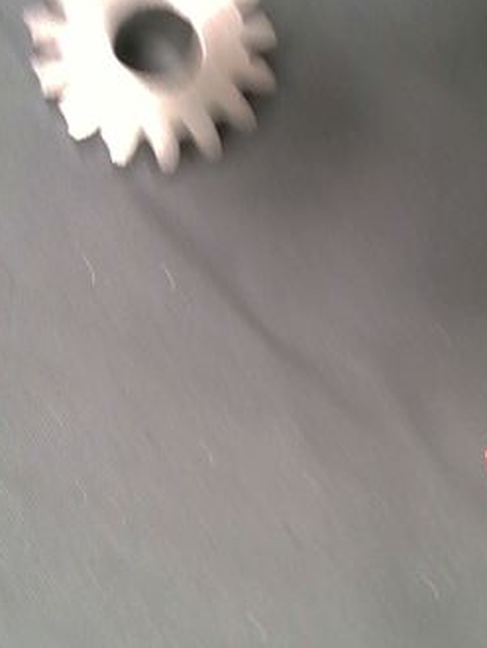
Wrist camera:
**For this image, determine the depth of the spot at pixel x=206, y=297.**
15.7 centimeters

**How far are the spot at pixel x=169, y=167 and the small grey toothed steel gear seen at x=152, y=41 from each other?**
2.5 centimeters

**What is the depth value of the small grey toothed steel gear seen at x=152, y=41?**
14.2 centimeters

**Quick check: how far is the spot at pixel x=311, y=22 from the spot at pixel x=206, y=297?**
6.2 centimeters

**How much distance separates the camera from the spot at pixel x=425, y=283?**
16.2 centimeters

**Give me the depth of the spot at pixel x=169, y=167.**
15.4 centimeters

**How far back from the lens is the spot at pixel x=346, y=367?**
16.1 centimeters

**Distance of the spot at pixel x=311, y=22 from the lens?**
15.5 centimeters

